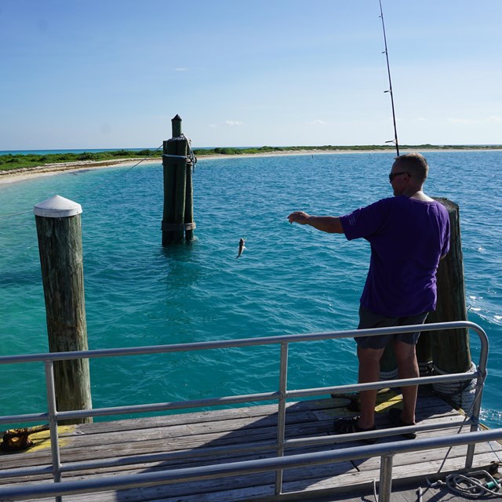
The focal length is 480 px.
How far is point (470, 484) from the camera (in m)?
3.30
